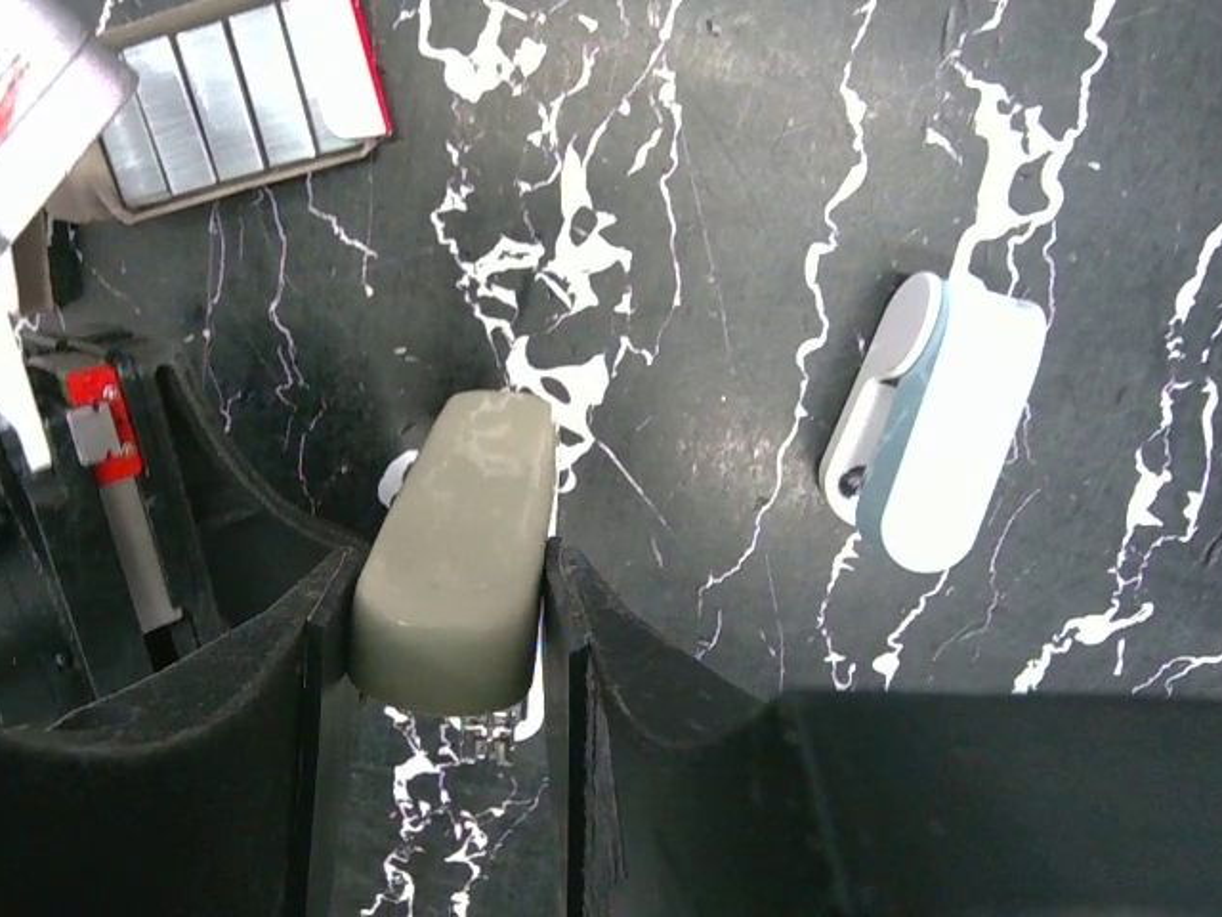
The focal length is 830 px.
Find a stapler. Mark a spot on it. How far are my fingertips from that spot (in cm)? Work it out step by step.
Where the fingertips would meet: at (450, 565), depth ≈ 14.9 cm
Stapler: at (934, 409), depth ≈ 18.0 cm
Ahead = object depth − fingertip depth = 18.0 − 14.9 = 3.1 cm
Right of the fingertips ≈ 10.4 cm
Down from the fingertips ≈ -3.0 cm
Total distance = √(ahead² + right² + down²) = √(3.1² + 10.4² + (-3.0)²) = 11.3 cm
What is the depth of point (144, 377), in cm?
14.6
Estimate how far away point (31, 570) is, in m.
0.141
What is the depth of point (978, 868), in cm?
2.9
